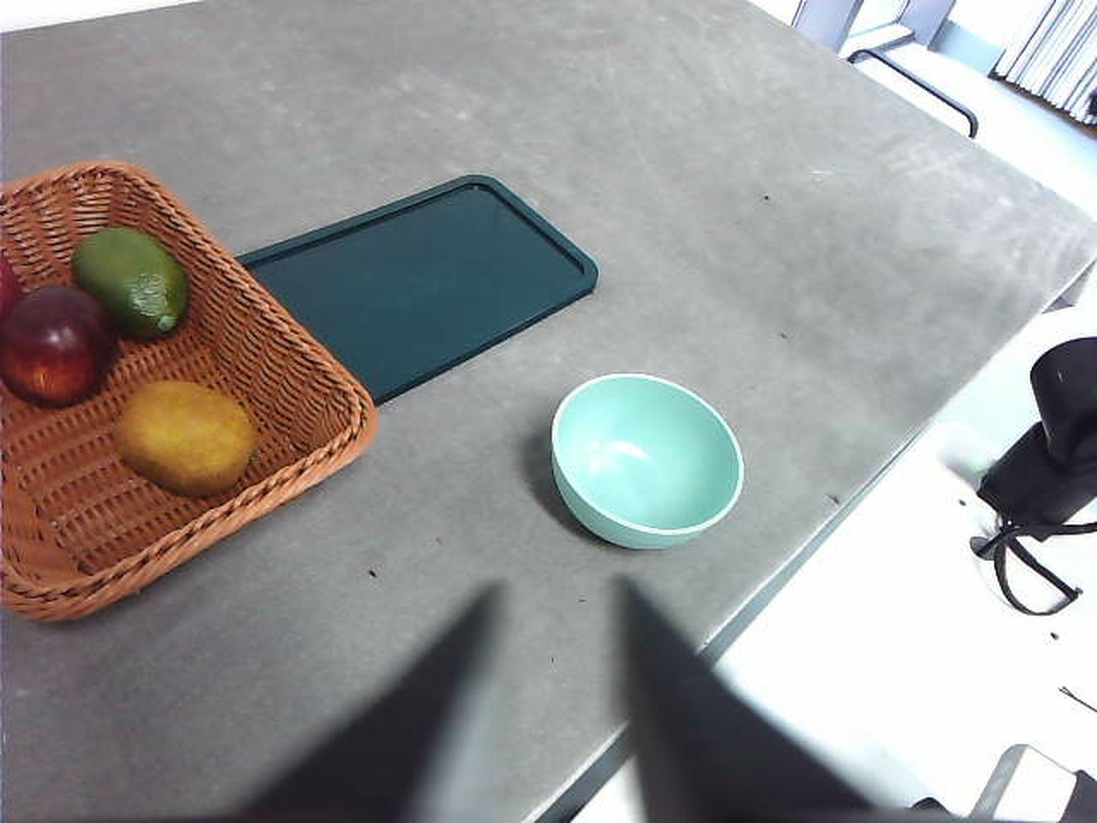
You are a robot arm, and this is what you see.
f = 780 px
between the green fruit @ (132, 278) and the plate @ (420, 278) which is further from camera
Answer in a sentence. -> I think the plate.
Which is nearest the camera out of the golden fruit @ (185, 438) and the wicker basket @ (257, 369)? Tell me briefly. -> The golden fruit, by the look of it.
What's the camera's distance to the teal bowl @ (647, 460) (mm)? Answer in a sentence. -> It's roughly 535mm from the lens.
